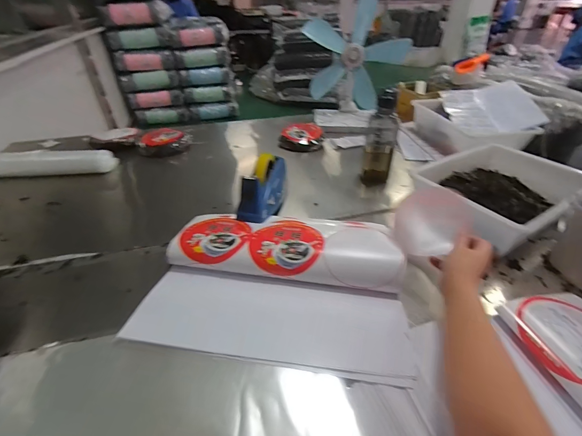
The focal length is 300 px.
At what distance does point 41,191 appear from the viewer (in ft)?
2.777

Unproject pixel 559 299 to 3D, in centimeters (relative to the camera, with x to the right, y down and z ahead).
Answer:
(45.3, 13.7, 49.8)

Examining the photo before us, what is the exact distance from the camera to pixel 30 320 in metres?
0.575

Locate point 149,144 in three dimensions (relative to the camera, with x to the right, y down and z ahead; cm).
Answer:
(-48.9, -25.4, 105.7)

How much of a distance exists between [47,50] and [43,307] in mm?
1777

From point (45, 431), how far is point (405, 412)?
50.9 cm

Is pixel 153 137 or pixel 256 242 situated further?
pixel 153 137

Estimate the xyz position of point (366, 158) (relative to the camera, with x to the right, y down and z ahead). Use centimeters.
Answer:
(22.8, -17.8, 90.9)

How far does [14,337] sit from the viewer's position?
557mm

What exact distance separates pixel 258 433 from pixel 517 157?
0.914 meters

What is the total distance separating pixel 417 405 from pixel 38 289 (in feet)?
2.311

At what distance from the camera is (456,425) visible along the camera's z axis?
0.301 m

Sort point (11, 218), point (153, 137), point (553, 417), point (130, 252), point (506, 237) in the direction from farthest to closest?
point (153, 137) > point (11, 218) > point (130, 252) > point (506, 237) > point (553, 417)

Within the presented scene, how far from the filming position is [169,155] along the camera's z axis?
43.41 inches

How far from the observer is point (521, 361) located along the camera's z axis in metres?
0.432

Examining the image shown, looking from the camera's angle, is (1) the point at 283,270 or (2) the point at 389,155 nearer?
(1) the point at 283,270

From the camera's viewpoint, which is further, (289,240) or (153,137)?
(153,137)

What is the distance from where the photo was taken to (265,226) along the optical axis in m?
0.662

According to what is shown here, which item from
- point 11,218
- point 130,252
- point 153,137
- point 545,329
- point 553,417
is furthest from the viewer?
point 153,137

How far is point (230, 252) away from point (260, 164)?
23.9cm

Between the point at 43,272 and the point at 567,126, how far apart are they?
4.838ft

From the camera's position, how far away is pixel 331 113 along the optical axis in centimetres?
131.6

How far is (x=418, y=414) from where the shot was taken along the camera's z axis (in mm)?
385
